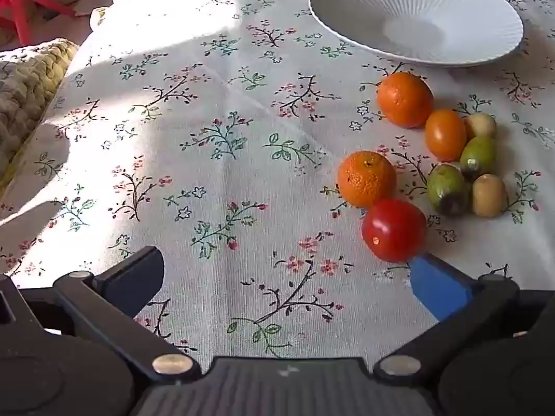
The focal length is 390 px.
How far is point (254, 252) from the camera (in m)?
0.225
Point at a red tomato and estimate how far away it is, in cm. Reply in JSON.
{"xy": [392, 224], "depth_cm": 20.0}
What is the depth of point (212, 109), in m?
0.312
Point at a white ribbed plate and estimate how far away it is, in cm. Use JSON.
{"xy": [407, 13], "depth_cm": 38.1}
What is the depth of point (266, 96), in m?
0.317
